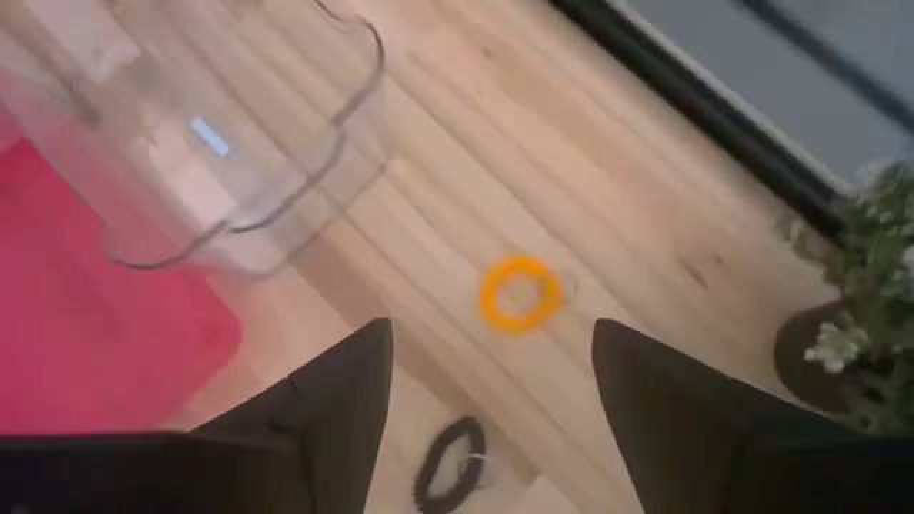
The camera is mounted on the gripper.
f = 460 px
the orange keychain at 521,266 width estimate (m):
0.056
